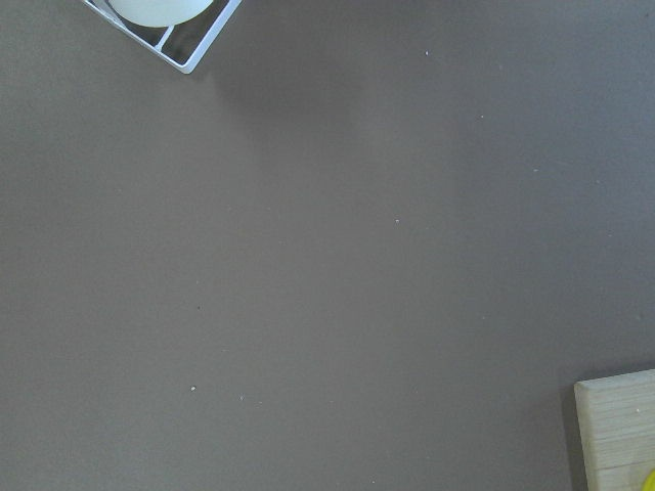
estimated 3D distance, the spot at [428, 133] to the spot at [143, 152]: 22.3 centimetres
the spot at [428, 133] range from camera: 37.7 centimetres
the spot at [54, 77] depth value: 36.9 centimetres
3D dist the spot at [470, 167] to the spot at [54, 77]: 33.2 centimetres
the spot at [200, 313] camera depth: 37.0 centimetres
